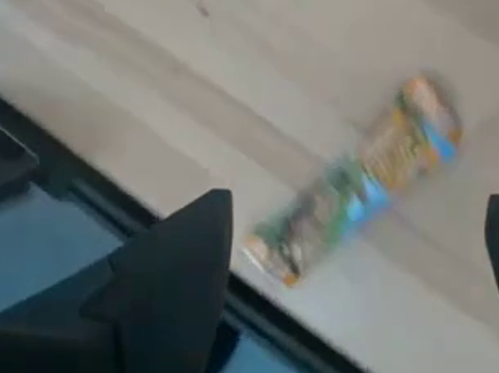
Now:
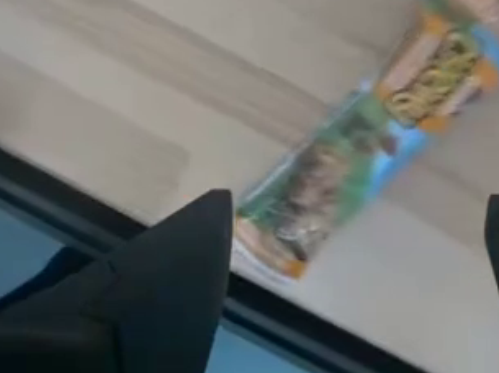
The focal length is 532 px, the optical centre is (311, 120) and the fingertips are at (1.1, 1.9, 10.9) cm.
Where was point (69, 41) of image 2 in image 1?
[156, 97]
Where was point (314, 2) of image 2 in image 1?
[323, 92]
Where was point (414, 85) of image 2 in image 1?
[383, 157]
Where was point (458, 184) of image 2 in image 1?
[412, 231]
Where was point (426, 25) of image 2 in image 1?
[394, 118]
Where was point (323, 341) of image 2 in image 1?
[299, 340]
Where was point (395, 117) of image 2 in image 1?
[369, 177]
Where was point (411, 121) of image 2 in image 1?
[379, 181]
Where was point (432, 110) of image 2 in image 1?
[393, 175]
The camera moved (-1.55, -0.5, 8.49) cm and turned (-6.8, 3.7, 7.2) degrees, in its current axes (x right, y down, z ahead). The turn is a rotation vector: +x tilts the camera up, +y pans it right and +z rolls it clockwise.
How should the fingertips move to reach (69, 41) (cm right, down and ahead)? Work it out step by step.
In image 1: (156, 97)
Lens distortion: small
Corrected for the turn = (156, 97) rotated by (6.8, -3.7, -7.2) degrees = (110, 55)
Shift in x = 110 - 69 = 41 px
Pixels from centre = 110 - 311 = -201 px
Depth = (focal length · move right - pixels from centre · move ahead) / shift = (532 · (-1.55) - (-201) · 8.49) / 41 = (-824.6 - (-1706.49)) / 41 = 881.89 / 41 = 21.5 cm
Right of the camera = (x - centre x) · depth / focal length = (69 - 311) · 21.5 / 532 = -9.8 cm
Down from the camera = (y - centre y) · depth / focal length = (41 - 120) · 21.5 / 532 = -3.2 cm
Offset = (right, down, depth) - fingertips = (-9.8, -3.2, 21.5) - (1.1, 1.9, 10.9) = (-10.9, -5.1, 10.6) cm
Between the fingers? no
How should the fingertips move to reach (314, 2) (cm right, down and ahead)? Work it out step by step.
In image 1: (323, 92)
Lens distortion: small
Corrected for the turn = (323, 92) rotated by (6.8, -3.7, -7.2) degrees = (281, 29)
Shift in x = 281 - 314 = -33 px
Pixels from centre = 281 - 311 = -30 px
Depth = (focal length · move right - pixels from centre · move ahead) / shift = (532 · (-1.55) - (-30) · 8.49) / (-33) = (-824.6 - (-254.7)) / (-33) = -569.9 / (-33) = 17.3 cm
Right of the camera = (x - centre x) · depth / focal length = (314 - 311) · 17.3 / 532 = 0.1 cm
Down from the camera = (y - centre y) · depth / focal length = (2 - 120) · 17.3 / 532 = -3.8 cm
Offset = (right, down, depth) - fingertips = (0.1, -3.8, 17.3) - (1.1, 1.9, 10.9) = (-1.0, -5.7, 6.4) cm
Between the fingers? no
